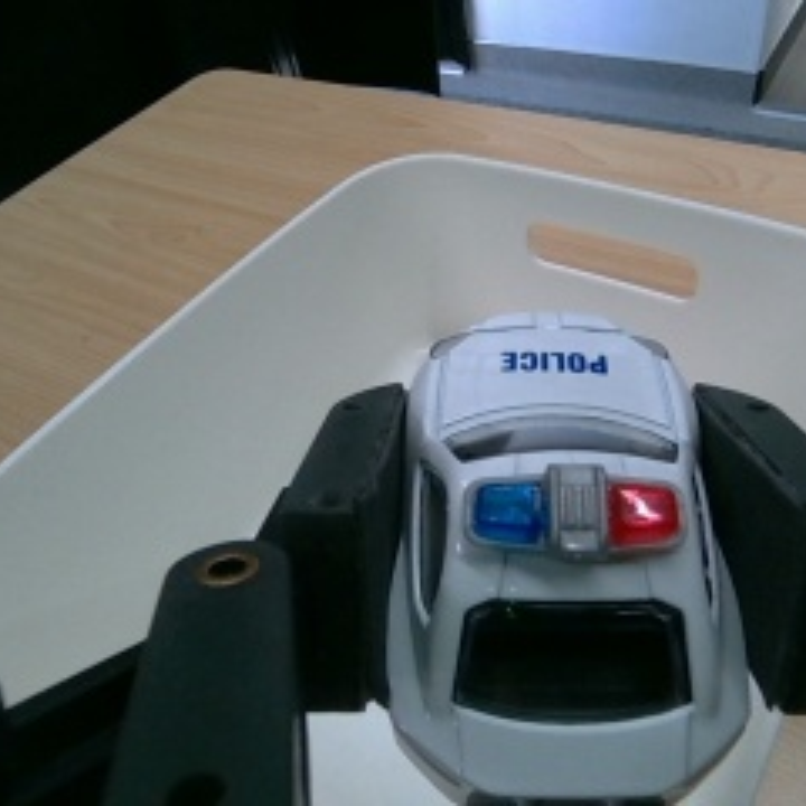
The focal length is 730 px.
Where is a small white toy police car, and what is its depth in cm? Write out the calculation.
Pixel: (569, 666)
Endpoints: (398, 560), (717, 553)
Size in the image = sqrt((717 - 398)**2 + (560 - 553)**2) = 319 px
Real size ~ 3.6 cm
Distance = focal length * real size / size in the image = 730 * 3.6 / 319 = 8.2 cm
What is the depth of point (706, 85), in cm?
170.3
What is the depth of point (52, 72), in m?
1.160
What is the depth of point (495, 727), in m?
0.071
